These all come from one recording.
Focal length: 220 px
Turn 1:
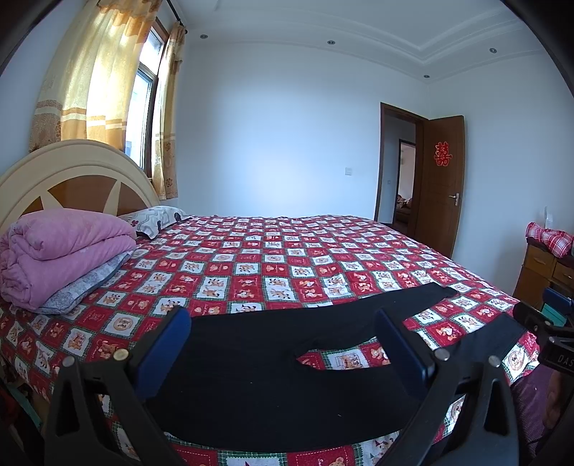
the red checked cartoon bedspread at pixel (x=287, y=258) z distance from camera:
34.0 inches
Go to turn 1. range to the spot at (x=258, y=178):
95.4 inches
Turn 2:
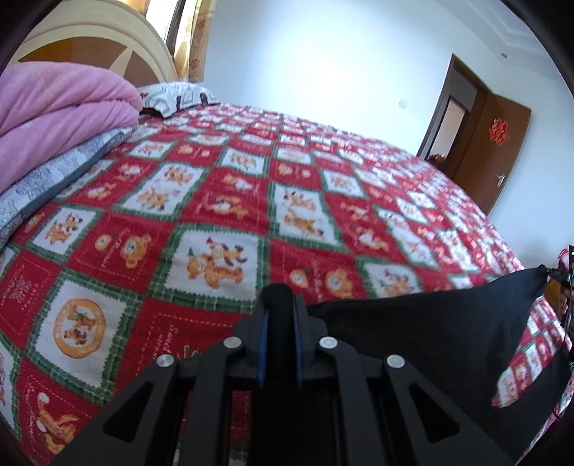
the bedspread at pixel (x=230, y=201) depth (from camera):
10.3 inches
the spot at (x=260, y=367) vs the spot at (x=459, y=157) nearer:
the spot at (x=260, y=367)
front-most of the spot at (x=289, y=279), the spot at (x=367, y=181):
the spot at (x=289, y=279)
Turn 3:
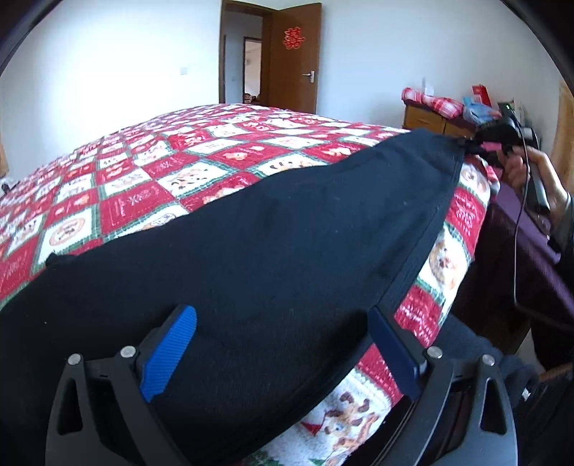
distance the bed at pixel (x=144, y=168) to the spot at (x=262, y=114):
23.6 inches
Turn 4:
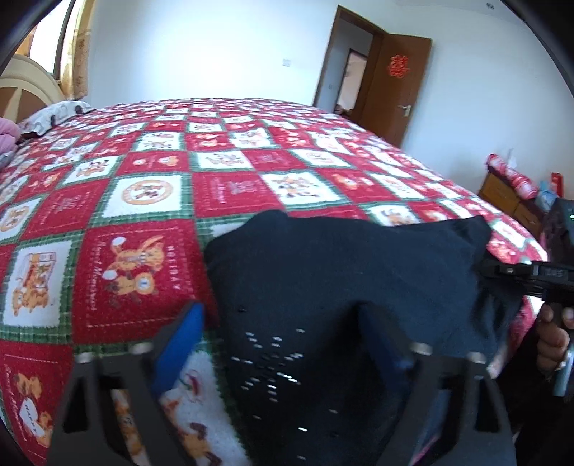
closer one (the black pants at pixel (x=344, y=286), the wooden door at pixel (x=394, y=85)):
the black pants
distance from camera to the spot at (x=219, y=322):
4.1 inches
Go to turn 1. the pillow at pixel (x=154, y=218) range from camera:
41.7 inches
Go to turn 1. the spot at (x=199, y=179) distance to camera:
91.7 inches
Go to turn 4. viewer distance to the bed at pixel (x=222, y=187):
8.7 inches
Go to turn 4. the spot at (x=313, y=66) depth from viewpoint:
74.1 inches
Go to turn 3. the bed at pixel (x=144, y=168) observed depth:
11.9 inches
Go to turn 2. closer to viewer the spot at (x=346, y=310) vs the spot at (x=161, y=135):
the spot at (x=346, y=310)
